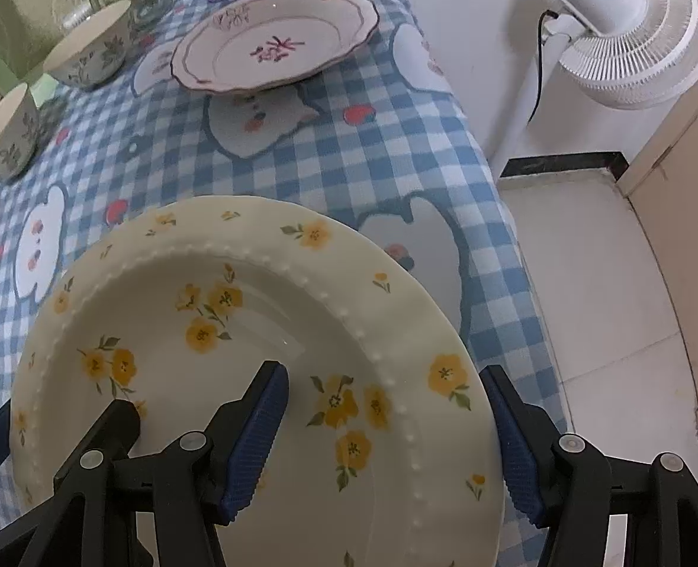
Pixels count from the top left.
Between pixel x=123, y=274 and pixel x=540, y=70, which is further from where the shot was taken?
pixel x=540, y=70
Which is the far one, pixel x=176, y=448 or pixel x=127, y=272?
pixel x=127, y=272
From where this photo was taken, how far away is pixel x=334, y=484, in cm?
11.0
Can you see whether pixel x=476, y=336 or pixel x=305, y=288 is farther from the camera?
pixel x=476, y=336
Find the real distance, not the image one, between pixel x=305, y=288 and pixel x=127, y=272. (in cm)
7.8
